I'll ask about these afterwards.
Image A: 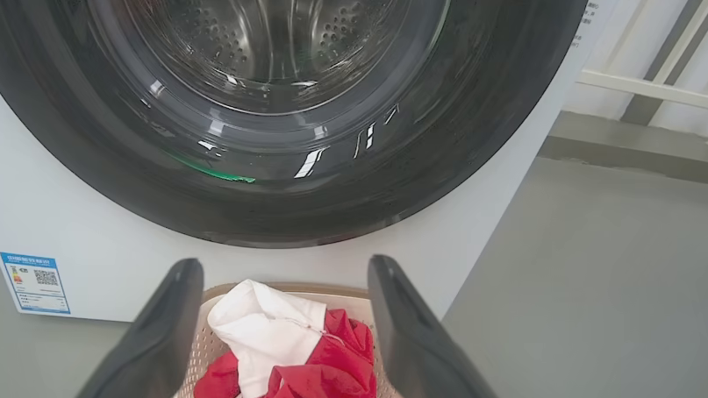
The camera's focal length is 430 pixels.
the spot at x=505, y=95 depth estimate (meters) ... 0.382
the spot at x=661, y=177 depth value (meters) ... 1.408
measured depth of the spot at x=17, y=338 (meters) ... 0.501
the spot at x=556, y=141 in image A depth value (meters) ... 1.349
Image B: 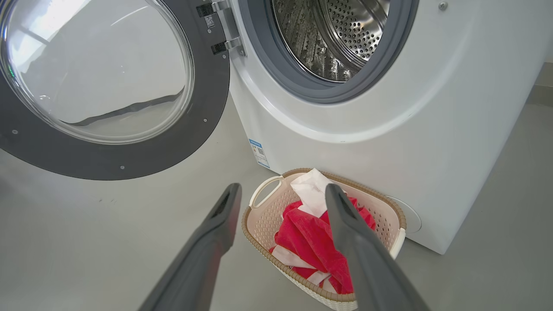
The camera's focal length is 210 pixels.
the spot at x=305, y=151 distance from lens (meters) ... 0.523
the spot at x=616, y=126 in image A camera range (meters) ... 1.513
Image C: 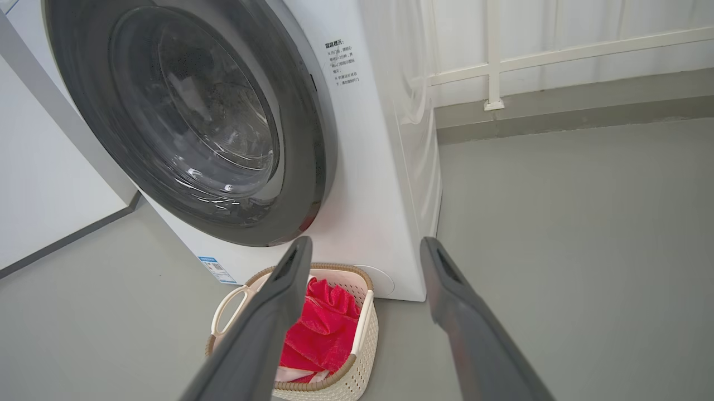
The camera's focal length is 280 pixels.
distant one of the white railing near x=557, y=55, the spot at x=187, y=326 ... white railing near x=557, y=55
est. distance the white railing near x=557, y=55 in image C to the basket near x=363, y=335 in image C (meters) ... 1.138
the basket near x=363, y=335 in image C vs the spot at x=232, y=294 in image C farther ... spot at x=232, y=294 in image C
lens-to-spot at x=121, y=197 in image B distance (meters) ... 0.882
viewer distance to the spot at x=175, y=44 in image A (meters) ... 0.388
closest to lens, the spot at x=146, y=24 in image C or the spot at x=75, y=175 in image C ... spot at x=146, y=24 in image C
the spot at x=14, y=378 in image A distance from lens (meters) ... 0.462
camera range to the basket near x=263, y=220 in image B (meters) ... 0.491
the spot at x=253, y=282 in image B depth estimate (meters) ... 0.473
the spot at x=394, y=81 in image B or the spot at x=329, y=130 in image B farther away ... spot at x=329, y=130 in image B
